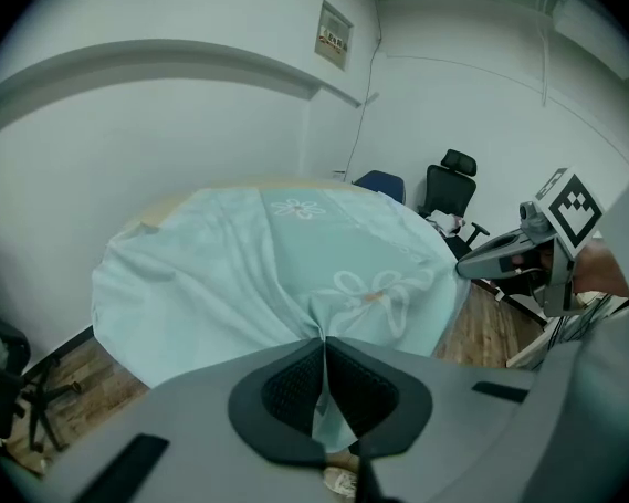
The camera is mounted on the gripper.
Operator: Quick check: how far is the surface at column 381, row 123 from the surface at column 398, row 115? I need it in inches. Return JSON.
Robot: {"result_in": 7.3}
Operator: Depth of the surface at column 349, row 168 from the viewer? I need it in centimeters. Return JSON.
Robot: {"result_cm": 179.2}
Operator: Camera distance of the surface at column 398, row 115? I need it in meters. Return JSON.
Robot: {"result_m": 1.287}
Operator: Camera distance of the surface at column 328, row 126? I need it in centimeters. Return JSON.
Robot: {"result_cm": 134.1}
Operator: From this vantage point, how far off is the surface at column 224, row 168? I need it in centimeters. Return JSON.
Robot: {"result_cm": 95.8}
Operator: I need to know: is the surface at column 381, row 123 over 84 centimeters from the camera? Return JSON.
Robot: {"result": true}
